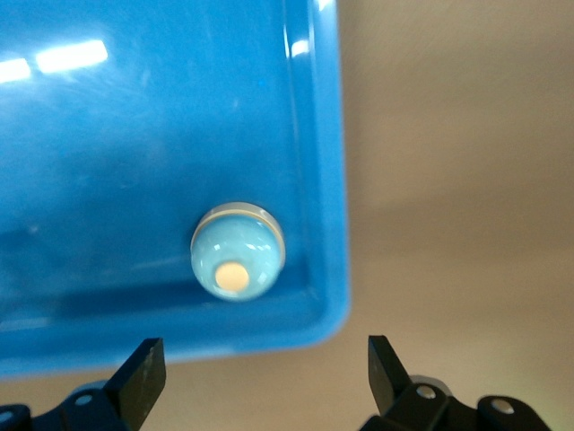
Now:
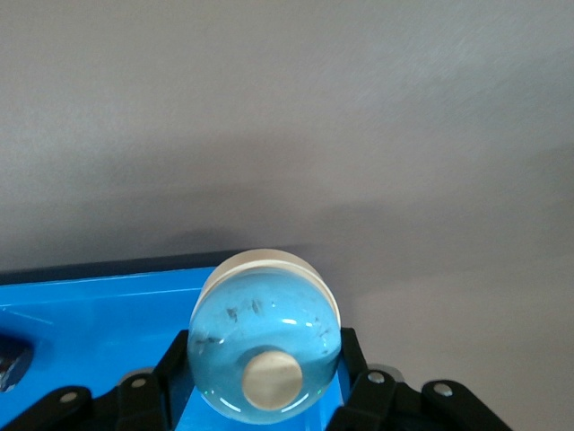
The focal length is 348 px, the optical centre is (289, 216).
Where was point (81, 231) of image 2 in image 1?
out of view
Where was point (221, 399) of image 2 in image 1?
moved
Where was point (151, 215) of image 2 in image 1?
out of view
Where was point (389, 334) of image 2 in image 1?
[396, 57]
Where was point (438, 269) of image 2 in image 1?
out of view
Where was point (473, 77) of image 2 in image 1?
out of view
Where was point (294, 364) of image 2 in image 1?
moved
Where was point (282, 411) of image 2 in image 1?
moved
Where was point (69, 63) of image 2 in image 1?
out of view
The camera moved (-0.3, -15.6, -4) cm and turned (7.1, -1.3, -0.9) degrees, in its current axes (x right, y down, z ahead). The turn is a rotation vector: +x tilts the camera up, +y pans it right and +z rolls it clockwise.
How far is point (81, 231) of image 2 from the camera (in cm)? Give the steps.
Same point in image 1: out of view, so can't triangulate
Depth by eye ≈ 23.3 cm
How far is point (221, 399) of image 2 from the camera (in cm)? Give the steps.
Same point in image 1: it moved, so can't triangulate
Depth by eye ≈ 11.9 cm
